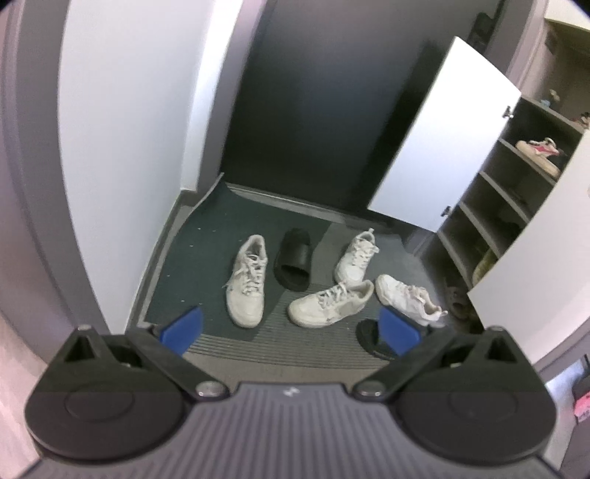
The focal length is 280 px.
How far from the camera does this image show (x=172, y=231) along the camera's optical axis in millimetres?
842

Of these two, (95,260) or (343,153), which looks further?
(343,153)

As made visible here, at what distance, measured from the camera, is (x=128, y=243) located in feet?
1.599

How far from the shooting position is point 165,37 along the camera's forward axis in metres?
0.332

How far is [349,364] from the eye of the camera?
718 mm

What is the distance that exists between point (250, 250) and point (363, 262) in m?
0.402

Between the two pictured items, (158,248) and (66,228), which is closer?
(66,228)

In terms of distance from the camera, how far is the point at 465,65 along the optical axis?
0.644 m

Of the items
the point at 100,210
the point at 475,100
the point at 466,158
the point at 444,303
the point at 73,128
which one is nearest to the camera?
the point at 73,128

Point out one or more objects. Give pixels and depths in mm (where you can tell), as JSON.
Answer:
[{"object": "dark mat", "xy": [195, 265], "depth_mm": 791}, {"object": "pink-and-white shoe", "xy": [538, 151]}, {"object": "scattered white sneakers", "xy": [247, 280], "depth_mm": 724}, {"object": "open shoe cabinet", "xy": [494, 228], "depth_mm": 936}, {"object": "black slide", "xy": [293, 258], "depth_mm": 885}]

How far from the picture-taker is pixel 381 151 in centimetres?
110.5

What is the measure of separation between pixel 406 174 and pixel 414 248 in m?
0.437

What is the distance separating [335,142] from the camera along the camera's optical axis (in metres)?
1.075

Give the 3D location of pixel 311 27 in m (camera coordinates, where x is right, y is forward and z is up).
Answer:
(0.068, 0.747, 0.783)

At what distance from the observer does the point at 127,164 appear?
1.286 feet

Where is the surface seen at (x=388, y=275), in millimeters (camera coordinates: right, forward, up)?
(401, 1078, -124)

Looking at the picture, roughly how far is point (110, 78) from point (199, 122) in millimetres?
590

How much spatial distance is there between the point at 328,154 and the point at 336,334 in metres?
0.730
